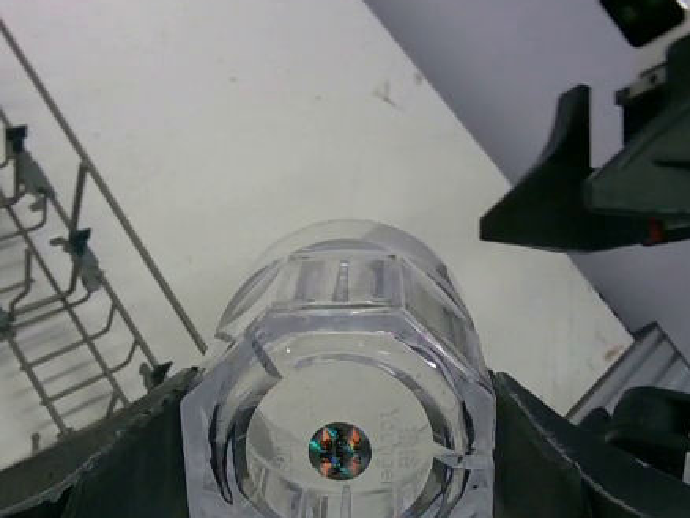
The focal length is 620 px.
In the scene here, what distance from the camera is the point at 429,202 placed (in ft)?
2.41

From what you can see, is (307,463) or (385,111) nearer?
(307,463)

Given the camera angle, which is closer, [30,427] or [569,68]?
[30,427]

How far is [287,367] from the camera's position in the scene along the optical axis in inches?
4.69

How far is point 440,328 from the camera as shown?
0.415 feet

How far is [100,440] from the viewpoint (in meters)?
0.10

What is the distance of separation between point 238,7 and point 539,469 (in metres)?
0.77

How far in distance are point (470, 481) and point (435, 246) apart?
0.59 m

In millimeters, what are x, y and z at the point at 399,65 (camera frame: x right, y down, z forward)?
(75, -262, 856)

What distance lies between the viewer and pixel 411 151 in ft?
2.53

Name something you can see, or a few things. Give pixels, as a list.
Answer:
- clear glass [334,447]

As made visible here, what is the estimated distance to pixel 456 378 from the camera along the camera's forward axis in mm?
118

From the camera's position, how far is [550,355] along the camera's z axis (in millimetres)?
691

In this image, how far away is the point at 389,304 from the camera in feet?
0.41

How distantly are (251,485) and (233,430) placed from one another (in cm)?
1.3

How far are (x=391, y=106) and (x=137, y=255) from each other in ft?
1.32

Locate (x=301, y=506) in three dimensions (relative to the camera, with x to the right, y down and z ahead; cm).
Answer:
(-0.9, 5.2, 12.6)

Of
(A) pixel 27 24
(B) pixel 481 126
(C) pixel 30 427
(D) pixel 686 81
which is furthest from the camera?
(B) pixel 481 126
